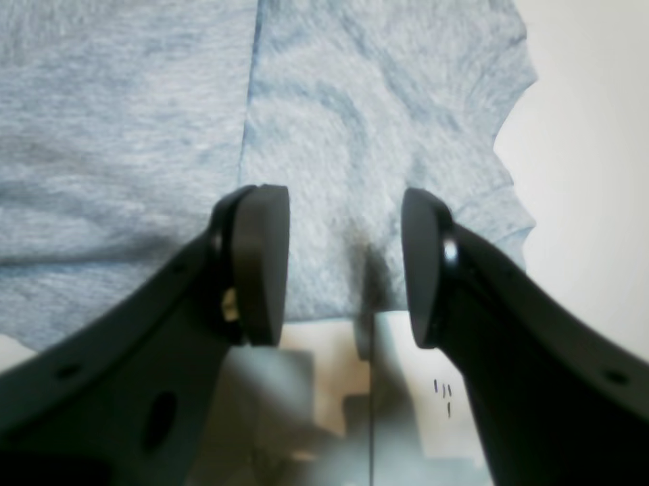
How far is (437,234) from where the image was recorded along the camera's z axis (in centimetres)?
8.4

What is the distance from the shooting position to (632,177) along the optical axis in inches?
7.25

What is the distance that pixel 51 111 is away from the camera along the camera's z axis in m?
0.14

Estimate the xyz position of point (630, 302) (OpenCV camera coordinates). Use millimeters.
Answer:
(156, 30, 180)

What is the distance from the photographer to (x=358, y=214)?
162mm

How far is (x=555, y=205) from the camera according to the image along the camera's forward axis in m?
0.18

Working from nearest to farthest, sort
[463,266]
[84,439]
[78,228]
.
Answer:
[84,439] → [463,266] → [78,228]

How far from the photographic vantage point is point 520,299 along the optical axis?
6.6 cm

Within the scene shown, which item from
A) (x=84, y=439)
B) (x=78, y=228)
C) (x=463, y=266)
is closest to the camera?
(x=84, y=439)

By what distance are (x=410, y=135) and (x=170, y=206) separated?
0.11 meters

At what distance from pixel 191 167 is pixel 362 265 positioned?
82mm

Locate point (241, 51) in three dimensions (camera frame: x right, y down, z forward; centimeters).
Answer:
(-3.4, -7.9, 15.3)

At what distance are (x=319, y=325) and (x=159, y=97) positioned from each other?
11.5cm

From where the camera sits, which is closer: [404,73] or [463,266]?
[463,266]

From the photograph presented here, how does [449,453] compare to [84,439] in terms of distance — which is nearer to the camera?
[84,439]

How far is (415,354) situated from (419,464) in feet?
0.16

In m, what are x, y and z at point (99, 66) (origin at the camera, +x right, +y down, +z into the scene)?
(-0.087, -0.069, 0.147)

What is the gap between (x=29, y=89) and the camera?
14.2cm

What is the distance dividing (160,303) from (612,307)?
0.21m

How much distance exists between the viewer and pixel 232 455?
158 millimetres

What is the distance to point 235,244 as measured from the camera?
8.5cm

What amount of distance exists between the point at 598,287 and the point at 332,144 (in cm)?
15.0

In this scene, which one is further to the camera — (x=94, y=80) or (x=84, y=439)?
(x=94, y=80)
